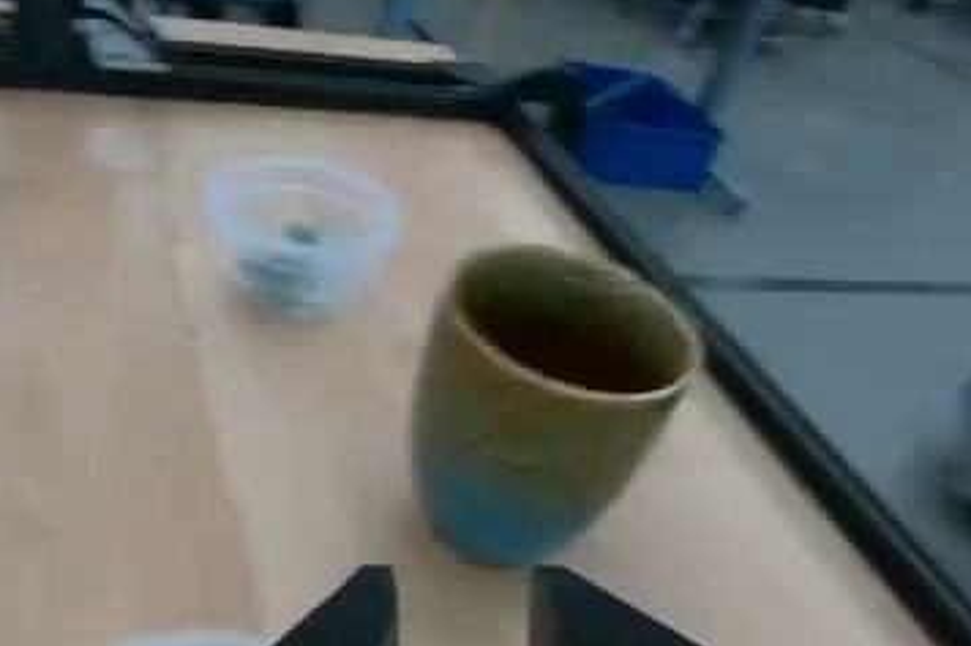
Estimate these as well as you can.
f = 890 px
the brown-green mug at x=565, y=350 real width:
9 centimetres
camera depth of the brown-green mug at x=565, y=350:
39 centimetres
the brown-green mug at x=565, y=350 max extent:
13 centimetres
